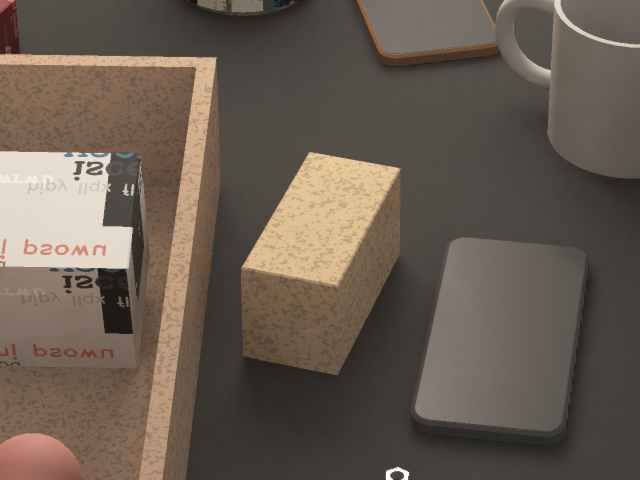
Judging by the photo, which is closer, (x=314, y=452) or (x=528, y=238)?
(x=314, y=452)

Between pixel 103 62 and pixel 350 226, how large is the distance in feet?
0.536

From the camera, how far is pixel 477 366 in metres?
1.240

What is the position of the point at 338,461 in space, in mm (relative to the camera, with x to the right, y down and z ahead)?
(8, 98, 1199)

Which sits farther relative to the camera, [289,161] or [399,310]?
[289,161]

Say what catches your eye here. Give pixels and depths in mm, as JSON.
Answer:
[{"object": "box", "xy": [321, 263], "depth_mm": 1231}, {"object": "phone", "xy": [502, 342], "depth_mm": 1254}]

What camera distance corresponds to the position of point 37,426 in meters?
1.215

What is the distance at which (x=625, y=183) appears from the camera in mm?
1373

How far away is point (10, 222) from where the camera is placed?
121.5cm

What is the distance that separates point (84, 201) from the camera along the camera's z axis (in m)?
1.223

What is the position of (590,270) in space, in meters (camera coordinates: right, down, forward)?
(0.132, 0.015, 1.313)

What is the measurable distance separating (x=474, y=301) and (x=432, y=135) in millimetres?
155

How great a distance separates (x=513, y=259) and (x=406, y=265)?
5.3 centimetres

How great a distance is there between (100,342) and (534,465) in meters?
0.206

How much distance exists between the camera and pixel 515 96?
1.440m

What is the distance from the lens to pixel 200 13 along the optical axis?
4.956 ft

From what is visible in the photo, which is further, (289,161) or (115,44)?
(115,44)

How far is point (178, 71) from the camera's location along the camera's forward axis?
1.327 meters
